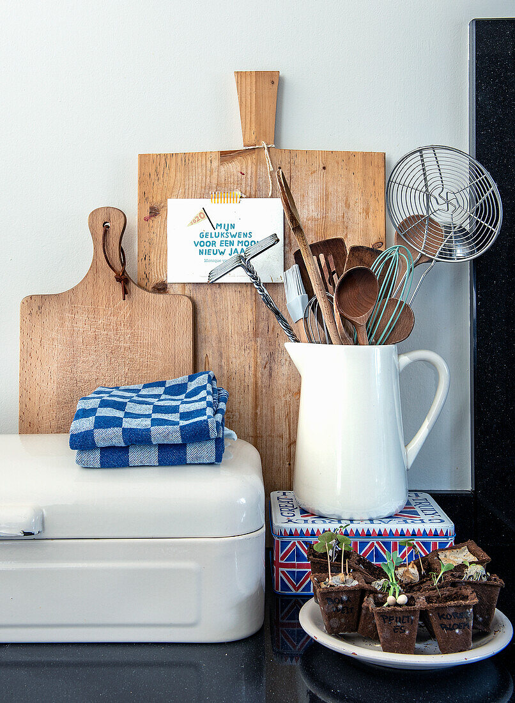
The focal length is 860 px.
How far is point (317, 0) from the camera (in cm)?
125.4
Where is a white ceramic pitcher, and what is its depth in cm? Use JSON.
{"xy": [356, 428], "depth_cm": 106.5}
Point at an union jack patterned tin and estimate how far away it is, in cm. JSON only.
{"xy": [360, 533], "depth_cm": 104.5}
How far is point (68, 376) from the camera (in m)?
1.241
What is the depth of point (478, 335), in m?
1.242
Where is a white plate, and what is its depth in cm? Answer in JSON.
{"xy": [423, 645], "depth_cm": 92.7}
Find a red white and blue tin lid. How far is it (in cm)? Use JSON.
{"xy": [385, 527], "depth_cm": 104.9}
